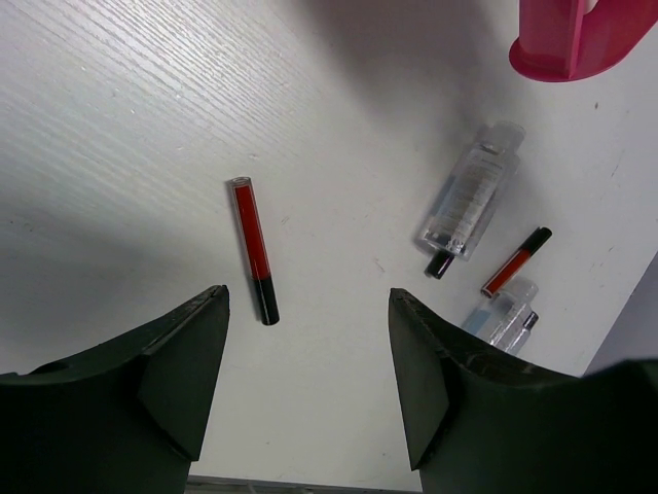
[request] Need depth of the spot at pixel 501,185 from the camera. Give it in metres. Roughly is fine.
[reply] Close to 0.32 m.
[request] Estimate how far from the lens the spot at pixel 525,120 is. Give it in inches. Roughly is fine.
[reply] Approximately 15 in.
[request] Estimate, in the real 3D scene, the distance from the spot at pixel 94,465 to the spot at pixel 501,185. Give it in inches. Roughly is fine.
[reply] About 13 in.
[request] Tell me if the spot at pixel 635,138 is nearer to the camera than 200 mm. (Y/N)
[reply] N
